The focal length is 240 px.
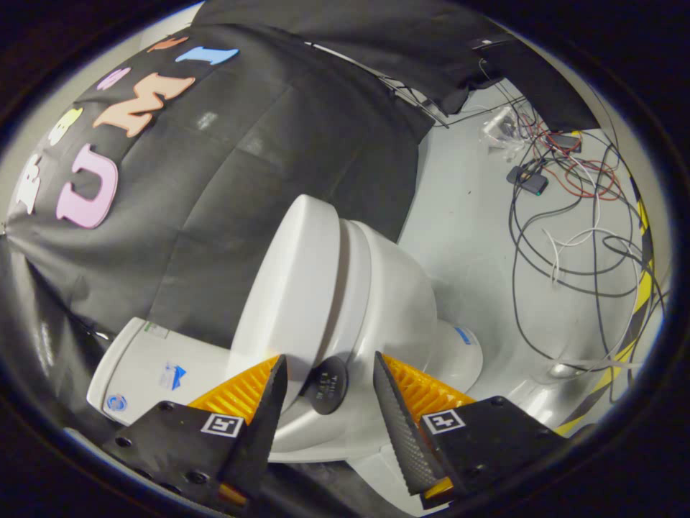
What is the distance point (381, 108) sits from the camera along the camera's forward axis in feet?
2.511

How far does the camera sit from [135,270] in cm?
53.6

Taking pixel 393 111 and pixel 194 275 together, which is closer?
pixel 194 275

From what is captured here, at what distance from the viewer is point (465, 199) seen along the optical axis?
66.0cm

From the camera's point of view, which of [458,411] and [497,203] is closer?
[458,411]

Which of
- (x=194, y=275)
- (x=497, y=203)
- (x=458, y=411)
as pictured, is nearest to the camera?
(x=458, y=411)

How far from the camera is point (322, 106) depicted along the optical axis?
2.179ft

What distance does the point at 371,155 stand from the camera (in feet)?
2.535

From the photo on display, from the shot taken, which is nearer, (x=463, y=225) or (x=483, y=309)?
(x=483, y=309)

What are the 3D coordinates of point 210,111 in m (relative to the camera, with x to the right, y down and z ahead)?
(-0.426, -0.562, 0.527)

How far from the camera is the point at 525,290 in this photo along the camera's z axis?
1.265 ft

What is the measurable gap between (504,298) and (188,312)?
0.884 metres

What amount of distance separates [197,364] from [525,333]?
2.219ft

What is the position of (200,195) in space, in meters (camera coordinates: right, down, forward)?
(-0.424, -0.223, 0.584)

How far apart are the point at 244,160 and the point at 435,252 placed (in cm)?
66.1

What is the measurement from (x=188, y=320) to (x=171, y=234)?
32.6 cm

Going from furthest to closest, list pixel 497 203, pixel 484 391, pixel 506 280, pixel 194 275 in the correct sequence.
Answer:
pixel 194 275, pixel 497 203, pixel 506 280, pixel 484 391

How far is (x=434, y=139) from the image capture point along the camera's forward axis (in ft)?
3.224

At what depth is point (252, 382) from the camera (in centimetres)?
9.9

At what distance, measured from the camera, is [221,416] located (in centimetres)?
5.9

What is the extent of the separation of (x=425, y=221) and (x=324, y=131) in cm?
50.1

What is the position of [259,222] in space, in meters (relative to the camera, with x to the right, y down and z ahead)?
(-0.256, -0.127, 0.668)

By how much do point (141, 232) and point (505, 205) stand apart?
106.5 cm
